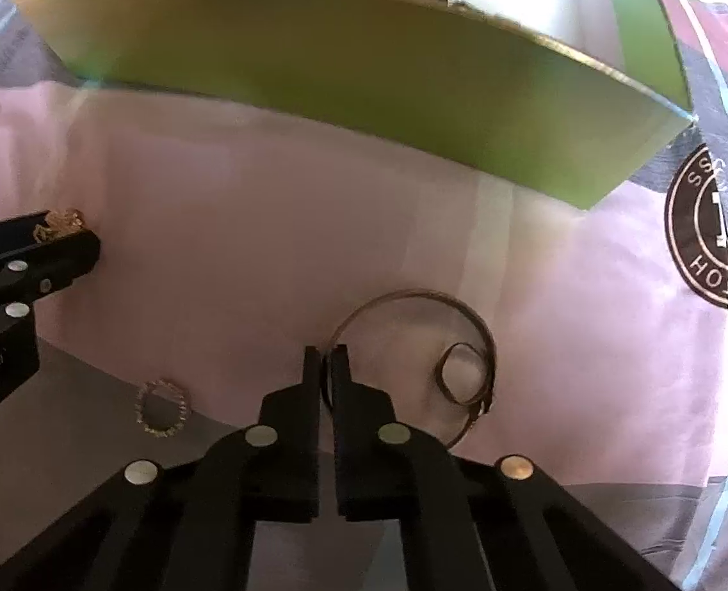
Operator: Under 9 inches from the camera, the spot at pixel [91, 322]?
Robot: yep
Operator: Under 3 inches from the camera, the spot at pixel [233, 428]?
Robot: nope
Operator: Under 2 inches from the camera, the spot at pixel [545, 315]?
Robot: nope
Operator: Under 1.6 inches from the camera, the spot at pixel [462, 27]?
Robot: nope
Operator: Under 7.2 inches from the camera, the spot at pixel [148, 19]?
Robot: yep
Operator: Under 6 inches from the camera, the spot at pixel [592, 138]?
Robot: yep
